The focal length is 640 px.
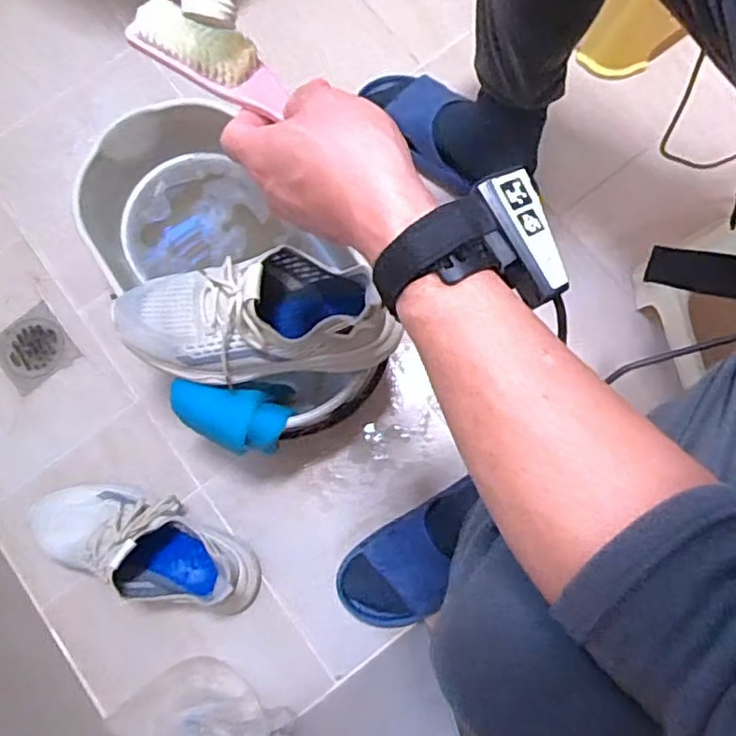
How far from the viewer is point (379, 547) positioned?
764mm

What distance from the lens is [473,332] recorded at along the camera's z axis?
0.895ft

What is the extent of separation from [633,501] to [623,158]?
2.561 feet

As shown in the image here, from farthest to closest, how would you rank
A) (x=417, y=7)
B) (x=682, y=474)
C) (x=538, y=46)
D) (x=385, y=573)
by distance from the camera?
(x=417, y=7), (x=385, y=573), (x=538, y=46), (x=682, y=474)

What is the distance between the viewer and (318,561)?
2.665 ft

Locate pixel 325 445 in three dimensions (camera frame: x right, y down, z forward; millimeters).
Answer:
(-56, 102, 838)

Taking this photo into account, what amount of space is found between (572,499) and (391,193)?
156 mm

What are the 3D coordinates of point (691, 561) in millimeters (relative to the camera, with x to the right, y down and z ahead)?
(111, 67, 219)

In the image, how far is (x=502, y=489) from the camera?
26.3 centimetres

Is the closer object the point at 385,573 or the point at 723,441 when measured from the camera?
the point at 723,441

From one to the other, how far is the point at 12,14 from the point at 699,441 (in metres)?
1.112

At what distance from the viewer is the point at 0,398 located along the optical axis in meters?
0.869

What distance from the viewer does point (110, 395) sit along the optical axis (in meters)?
0.862

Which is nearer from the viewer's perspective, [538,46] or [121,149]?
[538,46]

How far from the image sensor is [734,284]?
0.452 metres

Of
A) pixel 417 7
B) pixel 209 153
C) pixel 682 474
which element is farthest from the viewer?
pixel 417 7

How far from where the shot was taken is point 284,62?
3.046ft

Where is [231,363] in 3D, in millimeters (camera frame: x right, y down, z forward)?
(-135, -4, 628)

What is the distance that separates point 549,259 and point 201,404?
458 mm

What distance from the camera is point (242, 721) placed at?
73.1 centimetres

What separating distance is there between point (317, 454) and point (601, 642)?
0.617m

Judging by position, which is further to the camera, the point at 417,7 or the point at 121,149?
the point at 417,7

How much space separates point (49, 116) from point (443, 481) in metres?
0.775
